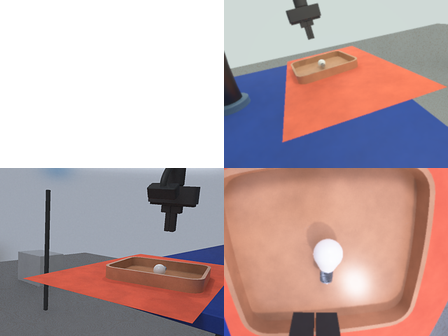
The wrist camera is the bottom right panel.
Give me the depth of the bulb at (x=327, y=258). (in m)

0.169 m

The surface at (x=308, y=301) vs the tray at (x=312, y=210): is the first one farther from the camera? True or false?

true

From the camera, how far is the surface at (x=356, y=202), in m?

0.182 m

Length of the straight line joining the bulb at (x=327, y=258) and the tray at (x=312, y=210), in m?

0.051 m

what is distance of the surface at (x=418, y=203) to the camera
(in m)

0.186 m

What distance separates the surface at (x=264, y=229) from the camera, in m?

0.178 m

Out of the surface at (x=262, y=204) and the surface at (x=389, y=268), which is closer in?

the surface at (x=262, y=204)

